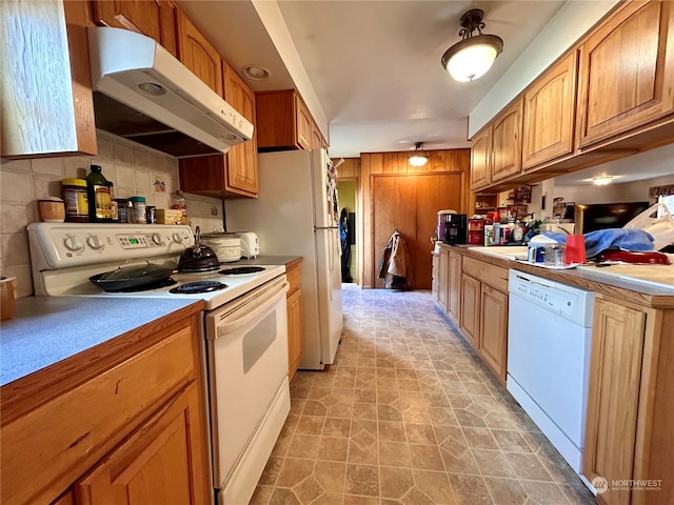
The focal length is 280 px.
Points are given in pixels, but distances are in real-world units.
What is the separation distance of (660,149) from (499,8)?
119 cm

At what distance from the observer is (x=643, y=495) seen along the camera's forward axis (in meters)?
0.87

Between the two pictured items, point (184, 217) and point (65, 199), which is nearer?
point (65, 199)

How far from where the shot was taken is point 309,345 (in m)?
2.06

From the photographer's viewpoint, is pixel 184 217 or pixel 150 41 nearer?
pixel 150 41

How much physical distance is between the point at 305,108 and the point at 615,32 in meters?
1.86

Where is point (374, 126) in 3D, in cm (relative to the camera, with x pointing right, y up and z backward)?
(46, 155, -341)

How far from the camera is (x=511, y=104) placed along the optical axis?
2.24 metres

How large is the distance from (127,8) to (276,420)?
5.89 ft

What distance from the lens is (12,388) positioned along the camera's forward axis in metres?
0.38

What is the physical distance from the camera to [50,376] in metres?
0.43

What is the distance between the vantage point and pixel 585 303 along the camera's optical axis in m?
1.05

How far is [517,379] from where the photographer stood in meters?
1.55

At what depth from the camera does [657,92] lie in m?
1.15

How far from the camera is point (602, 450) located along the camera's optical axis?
0.99 metres

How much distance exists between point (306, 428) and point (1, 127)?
168 cm

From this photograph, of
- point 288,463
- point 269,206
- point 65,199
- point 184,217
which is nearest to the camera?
point 65,199

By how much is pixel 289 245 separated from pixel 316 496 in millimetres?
1419

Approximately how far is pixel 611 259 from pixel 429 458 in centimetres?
130

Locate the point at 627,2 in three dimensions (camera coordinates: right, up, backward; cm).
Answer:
(132, 114, -126)

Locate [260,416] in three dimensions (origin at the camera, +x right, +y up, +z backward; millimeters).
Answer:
(-334, -716, -1208)

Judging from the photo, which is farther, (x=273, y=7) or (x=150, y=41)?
(x=273, y=7)

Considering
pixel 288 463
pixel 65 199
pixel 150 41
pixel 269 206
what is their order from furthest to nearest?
1. pixel 269 206
2. pixel 288 463
3. pixel 65 199
4. pixel 150 41
